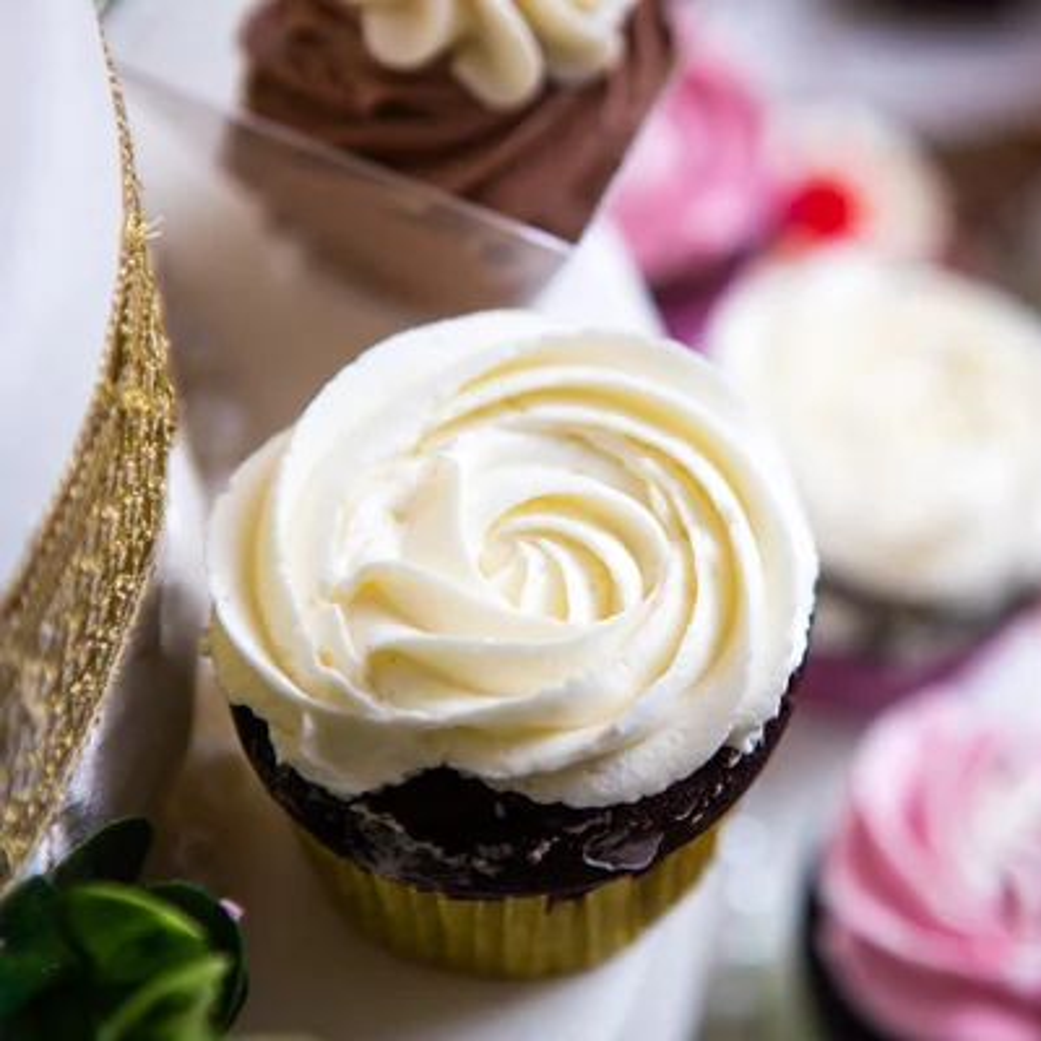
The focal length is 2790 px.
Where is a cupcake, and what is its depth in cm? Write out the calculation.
Position in the image: (511, 631)
Edges: (469, 969), (553, 329)
Size in pixels = √((553 − 469)² + (969 − 329)²) = 645 px
Real size ≈ 7.4 cm
Distance = focal length × real size ÷ size in pixels = 2790 × 7.4 ÷ 645 = 32.0 cm
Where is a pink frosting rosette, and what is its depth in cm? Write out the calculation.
Position in the image: (698, 173)
Edges: (677, 282), (719, 50)
Size in pixels = √((719 − 677)² + (282 − 50)²) = 236 px
Real size ≈ 4.0 cm
Distance = focal length × real size ÷ size in pixels = 2790 × 4.0 ÷ 236 = 47.3 cm
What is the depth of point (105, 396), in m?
0.299
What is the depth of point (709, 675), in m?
0.318
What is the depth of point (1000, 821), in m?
0.437
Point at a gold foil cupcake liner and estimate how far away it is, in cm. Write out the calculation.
Position in the image: (513, 917)
Edges: (347, 917), (701, 875)
Size in pixels = √((701 − 347)² + (917 − 875)²) = 356 px
Real size ≈ 4.3 cm
Distance = focal length × real size ÷ size in pixels = 2790 × 4.3 ÷ 356 = 33.7 cm
